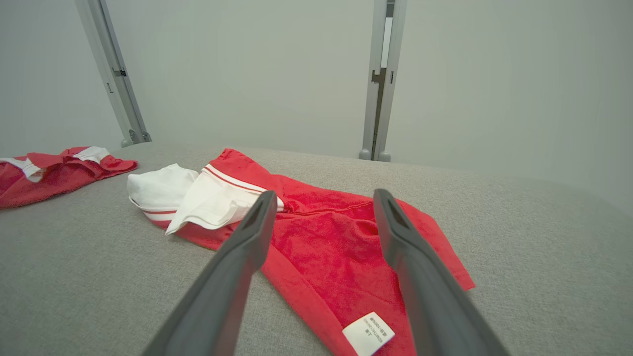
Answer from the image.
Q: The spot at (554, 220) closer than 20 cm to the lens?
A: No
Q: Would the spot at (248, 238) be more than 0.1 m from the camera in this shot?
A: No
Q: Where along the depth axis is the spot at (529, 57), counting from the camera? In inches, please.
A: ~24.7 in
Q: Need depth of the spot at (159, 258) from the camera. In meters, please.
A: ~0.278 m
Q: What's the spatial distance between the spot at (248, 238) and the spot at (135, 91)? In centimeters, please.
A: ~125.1 cm
